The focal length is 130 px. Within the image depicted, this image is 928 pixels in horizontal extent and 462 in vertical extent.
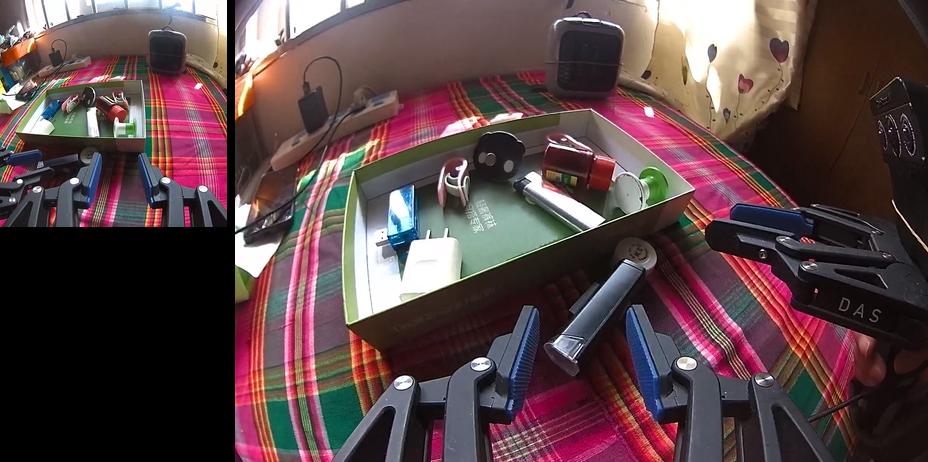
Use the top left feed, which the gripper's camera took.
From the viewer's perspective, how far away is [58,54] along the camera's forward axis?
48.0 centimetres

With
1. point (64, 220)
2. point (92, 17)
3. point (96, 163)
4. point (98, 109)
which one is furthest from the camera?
point (92, 17)

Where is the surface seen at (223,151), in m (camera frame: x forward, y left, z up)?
(0.140, -0.179, -0.057)

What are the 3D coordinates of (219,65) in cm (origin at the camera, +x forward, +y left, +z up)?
(36.2, -43.1, 21.5)

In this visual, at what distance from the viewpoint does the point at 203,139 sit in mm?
166

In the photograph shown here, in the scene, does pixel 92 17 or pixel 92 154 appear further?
pixel 92 17

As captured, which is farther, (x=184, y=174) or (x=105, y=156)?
(x=105, y=156)

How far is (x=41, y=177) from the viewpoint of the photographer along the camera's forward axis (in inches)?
4.52

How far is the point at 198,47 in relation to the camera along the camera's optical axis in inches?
15.41

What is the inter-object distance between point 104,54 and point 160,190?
57.8 cm

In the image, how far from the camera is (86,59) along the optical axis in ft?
1.55

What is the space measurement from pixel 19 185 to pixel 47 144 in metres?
0.12

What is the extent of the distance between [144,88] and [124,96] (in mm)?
61

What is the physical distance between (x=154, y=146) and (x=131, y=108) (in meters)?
0.09

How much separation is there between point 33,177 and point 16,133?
0.439ft

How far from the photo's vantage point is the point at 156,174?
0.08m

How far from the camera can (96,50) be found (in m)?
0.54

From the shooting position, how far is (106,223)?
104 millimetres

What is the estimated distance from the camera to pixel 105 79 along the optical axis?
35.6 centimetres

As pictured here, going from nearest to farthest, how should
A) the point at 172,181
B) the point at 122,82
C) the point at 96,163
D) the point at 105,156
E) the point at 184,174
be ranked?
the point at 172,181, the point at 96,163, the point at 184,174, the point at 105,156, the point at 122,82

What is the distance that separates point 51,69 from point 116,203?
1.798 ft

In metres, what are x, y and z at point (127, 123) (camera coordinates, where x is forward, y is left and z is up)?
(0.181, -0.020, -0.015)
